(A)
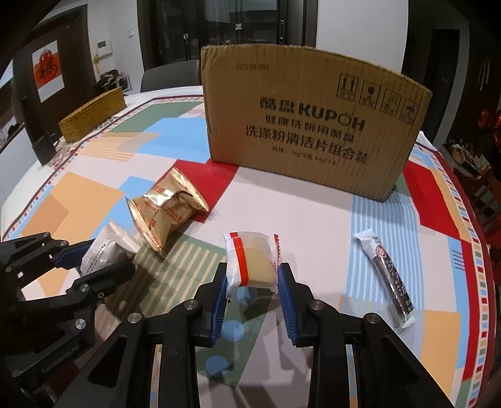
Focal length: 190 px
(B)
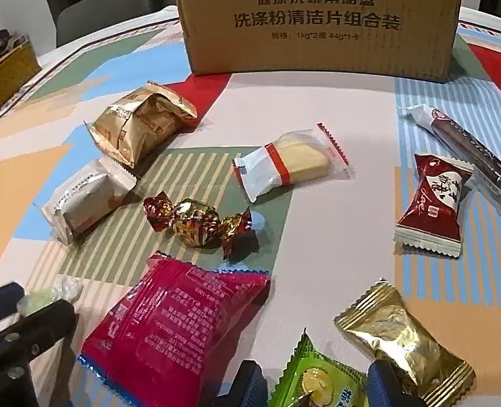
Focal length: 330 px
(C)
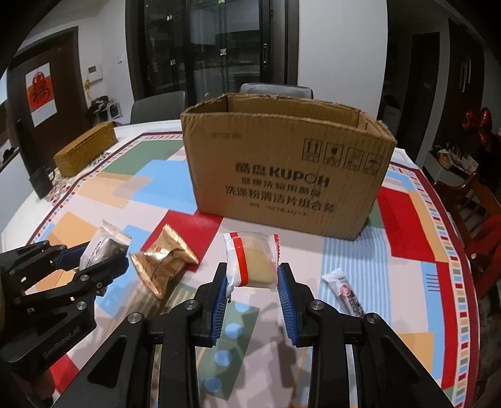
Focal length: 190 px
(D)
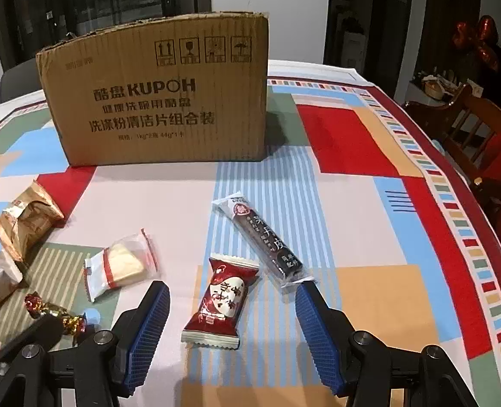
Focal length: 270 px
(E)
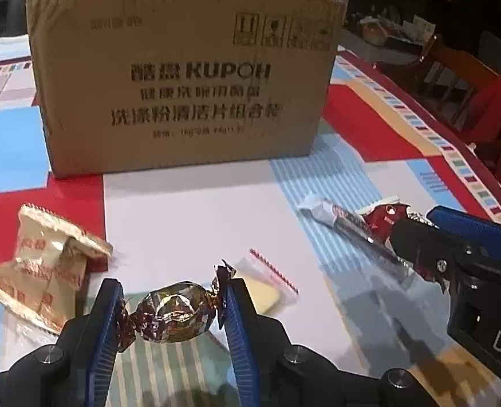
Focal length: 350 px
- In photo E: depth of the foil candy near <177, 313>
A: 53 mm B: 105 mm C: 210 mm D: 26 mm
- B: 105 mm
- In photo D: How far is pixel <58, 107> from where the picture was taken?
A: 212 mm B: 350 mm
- A: 212 mm
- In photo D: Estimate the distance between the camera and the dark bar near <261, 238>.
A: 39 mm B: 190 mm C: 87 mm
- B: 190 mm
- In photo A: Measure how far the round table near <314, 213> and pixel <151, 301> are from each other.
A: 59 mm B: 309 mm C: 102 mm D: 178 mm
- D: 178 mm
